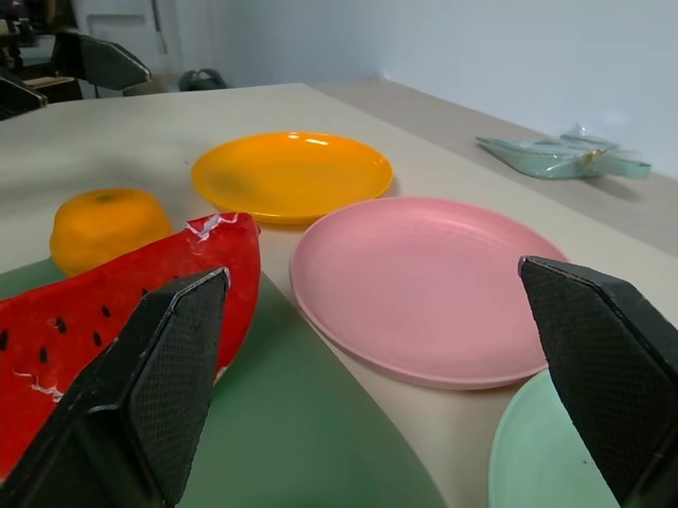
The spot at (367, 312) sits 27cm from the camera.
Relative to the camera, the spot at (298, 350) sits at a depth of 24cm.
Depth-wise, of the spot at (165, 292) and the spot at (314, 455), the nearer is the spot at (165, 292).
